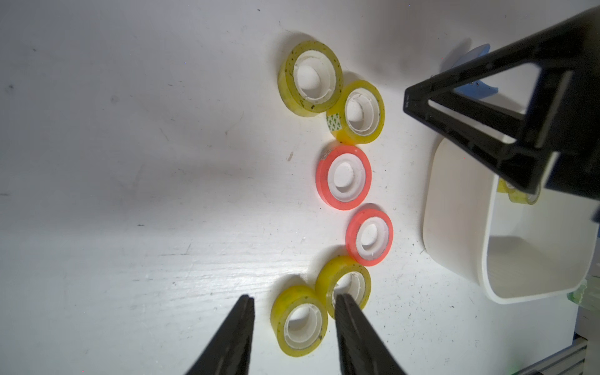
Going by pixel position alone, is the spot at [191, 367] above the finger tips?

No.

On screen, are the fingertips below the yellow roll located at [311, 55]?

Yes.

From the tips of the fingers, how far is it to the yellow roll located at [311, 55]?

15.4 centimeters.

